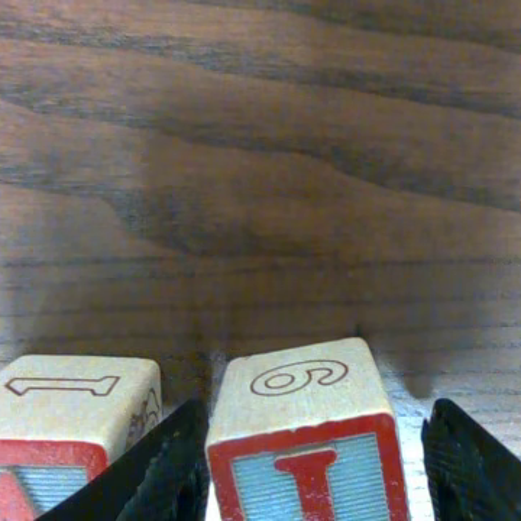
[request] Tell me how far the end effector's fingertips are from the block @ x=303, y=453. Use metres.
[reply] Around 0.026 metres
